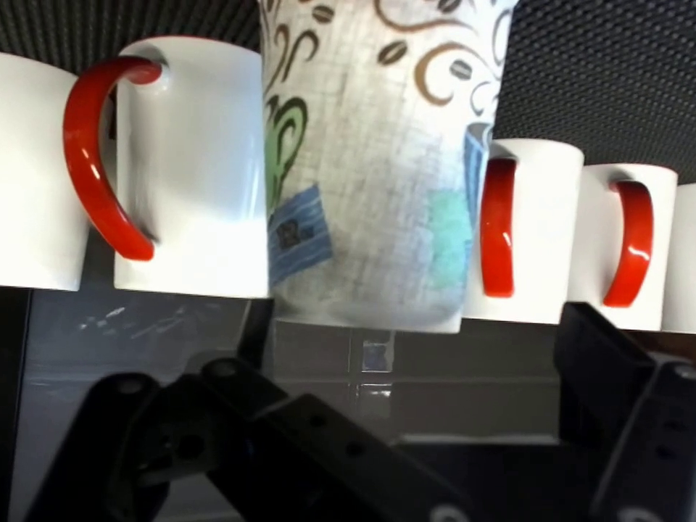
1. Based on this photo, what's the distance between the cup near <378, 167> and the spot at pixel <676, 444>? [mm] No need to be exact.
86 mm
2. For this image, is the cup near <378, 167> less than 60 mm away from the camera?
No
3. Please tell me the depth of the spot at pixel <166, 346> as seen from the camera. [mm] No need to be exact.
380 mm
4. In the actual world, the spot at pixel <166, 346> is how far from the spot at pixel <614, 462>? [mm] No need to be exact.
345 mm
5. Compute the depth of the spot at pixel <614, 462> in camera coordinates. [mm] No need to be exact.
82 mm
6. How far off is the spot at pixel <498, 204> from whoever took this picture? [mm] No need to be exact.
303 mm
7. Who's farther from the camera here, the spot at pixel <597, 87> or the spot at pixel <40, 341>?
The spot at pixel <40, 341>
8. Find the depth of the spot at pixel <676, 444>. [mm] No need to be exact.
90 mm
